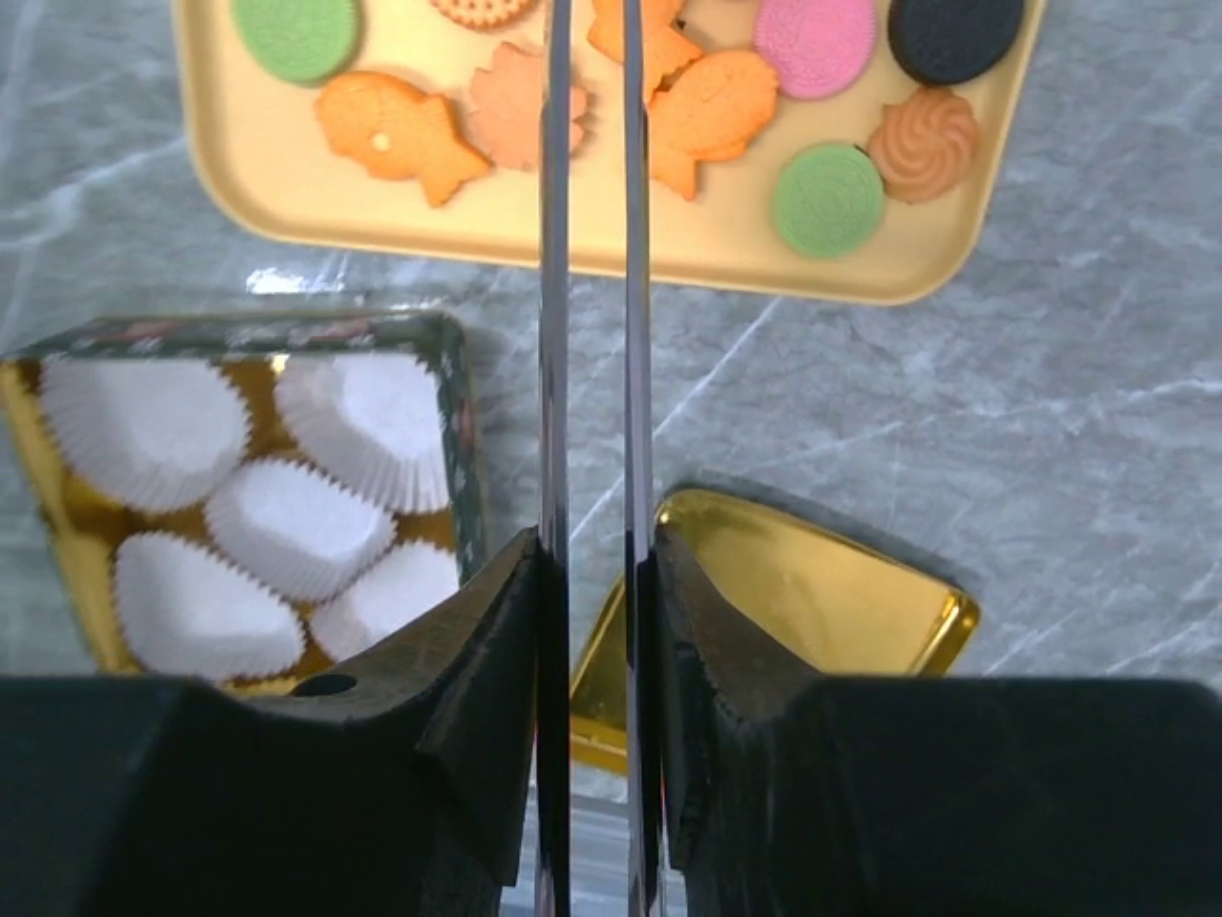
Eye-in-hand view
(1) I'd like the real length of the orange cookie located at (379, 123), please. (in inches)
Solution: 2.5
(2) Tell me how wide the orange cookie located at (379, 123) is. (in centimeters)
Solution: 3.6
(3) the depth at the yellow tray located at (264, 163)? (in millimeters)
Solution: 295
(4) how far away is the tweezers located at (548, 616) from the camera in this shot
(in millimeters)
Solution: 132
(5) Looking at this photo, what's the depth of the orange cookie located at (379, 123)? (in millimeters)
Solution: 275
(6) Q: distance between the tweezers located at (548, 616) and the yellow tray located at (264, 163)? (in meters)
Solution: 0.253
